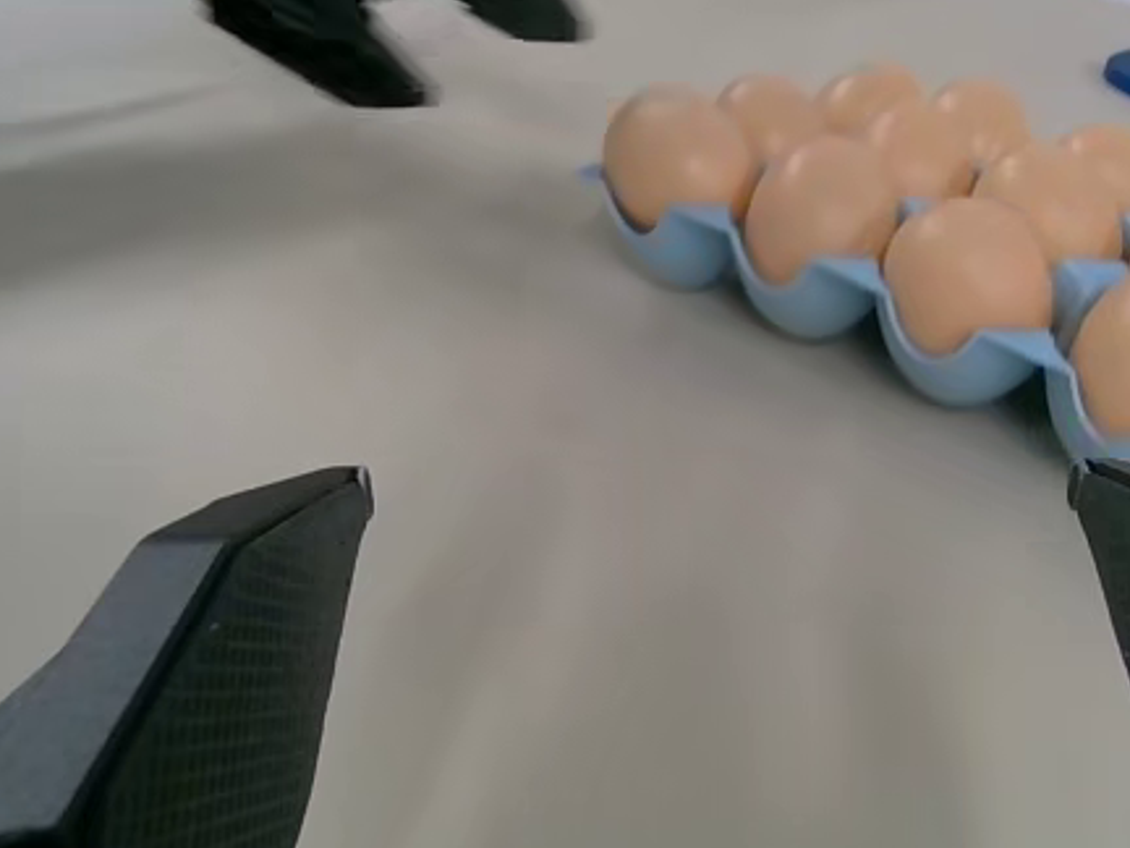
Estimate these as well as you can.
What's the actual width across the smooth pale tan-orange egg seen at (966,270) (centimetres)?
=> approx. 3.7 cm
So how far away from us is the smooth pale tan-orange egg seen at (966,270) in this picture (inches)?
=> approx. 9.4 in
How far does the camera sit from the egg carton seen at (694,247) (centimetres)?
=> approx. 28.9 cm
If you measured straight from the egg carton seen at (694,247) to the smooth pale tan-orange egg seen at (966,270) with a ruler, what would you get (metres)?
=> approx. 0.080 m
